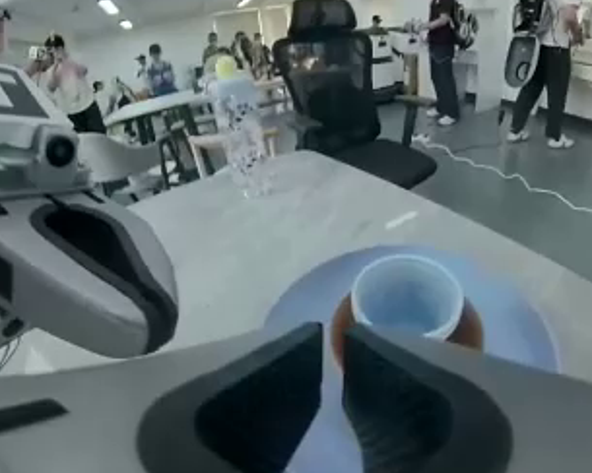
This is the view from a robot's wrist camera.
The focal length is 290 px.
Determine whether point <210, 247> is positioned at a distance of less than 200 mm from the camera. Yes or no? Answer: No.
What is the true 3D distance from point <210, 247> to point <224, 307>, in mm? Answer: Roughly 126 mm.
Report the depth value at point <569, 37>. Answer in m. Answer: Roughly 1.32 m.
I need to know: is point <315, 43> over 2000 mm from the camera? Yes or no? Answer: No.
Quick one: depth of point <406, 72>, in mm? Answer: Roughly 3457 mm.
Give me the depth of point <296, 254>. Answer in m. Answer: Roughly 0.40 m.
